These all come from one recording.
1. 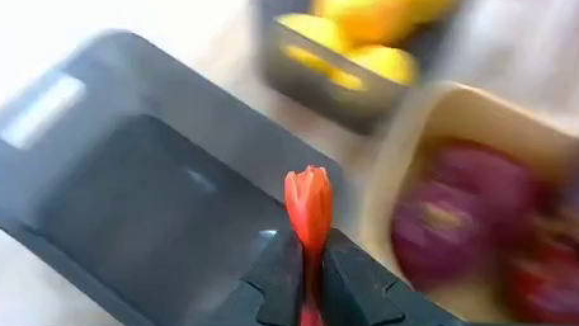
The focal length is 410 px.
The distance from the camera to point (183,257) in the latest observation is 28.2 cm.
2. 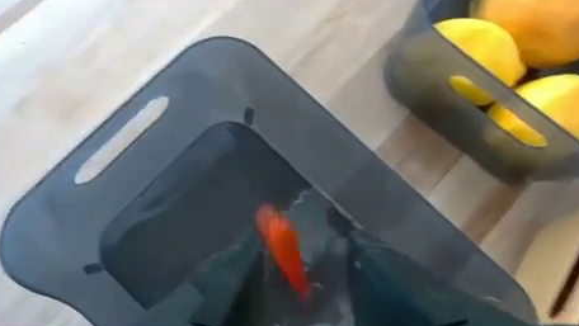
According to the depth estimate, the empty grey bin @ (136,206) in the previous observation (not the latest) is 29.3 cm from the camera.
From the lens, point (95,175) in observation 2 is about 18.9 cm away.
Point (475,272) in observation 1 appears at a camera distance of 23.1 cm.
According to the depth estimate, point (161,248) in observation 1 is 28.3 cm from the camera.
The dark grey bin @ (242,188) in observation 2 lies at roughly 25.0 cm from the camera.
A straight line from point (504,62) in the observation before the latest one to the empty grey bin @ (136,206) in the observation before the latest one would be 35.8 cm long.
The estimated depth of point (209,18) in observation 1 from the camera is 37.5 cm.
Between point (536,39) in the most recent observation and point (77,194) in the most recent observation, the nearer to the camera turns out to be point (77,194) in the most recent observation.
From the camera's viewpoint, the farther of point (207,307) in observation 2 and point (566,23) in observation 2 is point (566,23) in observation 2.
